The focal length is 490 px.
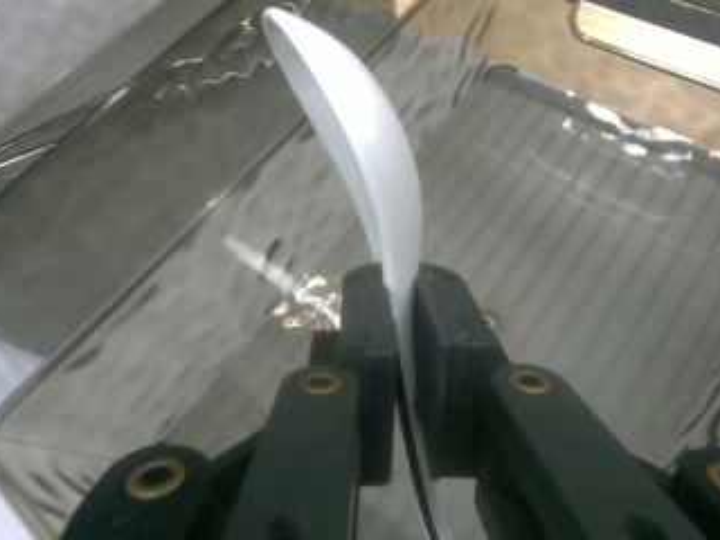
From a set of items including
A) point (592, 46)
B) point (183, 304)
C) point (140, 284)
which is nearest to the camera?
point (140, 284)

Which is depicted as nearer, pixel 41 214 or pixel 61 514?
pixel 61 514

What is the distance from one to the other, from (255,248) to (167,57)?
0.08 meters

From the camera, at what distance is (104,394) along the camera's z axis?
0.482 feet

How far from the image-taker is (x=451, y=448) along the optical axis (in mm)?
77

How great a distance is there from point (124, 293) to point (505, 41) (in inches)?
8.37

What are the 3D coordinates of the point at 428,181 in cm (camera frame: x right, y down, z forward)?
(3.2, -4.1, 22.9)

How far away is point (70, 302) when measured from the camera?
0.20m

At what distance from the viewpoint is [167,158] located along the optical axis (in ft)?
0.66

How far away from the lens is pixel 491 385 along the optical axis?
6.8cm

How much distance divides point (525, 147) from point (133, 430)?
0.20m

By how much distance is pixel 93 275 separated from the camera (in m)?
0.20

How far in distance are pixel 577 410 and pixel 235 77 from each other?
0.19 metres

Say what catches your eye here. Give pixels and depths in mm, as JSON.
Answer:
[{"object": "white ceramic spoon", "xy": [363, 145], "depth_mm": 95}, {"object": "bin floor", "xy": [577, 226], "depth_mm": 211}]

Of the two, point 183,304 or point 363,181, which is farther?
point 183,304

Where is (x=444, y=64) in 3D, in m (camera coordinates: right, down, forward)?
(0.038, -0.092, 0.219)

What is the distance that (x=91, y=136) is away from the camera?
0.548 ft

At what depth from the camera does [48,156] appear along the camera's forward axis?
0.521ft
